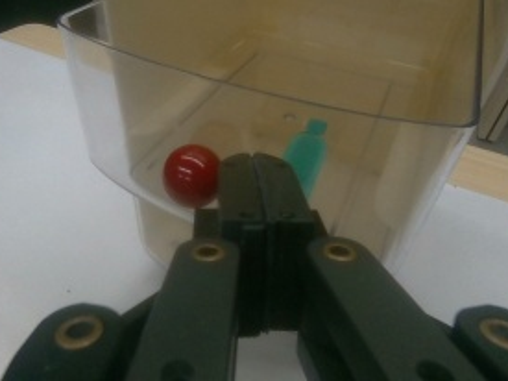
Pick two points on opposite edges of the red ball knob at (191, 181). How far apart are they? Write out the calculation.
Actual size ~ 1.8 cm
Opposite edges: (191, 145), (191, 206)
Size in pixels = 206 - 145 = 61 px
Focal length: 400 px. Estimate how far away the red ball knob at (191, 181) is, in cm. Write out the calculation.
Distance from the camera = focal length * actual size / size in pixels = 400 * 1.8 / 61 = 11.8 cm
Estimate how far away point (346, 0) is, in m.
0.25
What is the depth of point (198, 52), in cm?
21.8
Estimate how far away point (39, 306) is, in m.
0.23
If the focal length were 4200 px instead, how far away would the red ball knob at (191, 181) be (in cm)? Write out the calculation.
Distance from the camera = focal length * actual size / size in pixels = 4200 * 1.8 / 61 = 123.9 cm
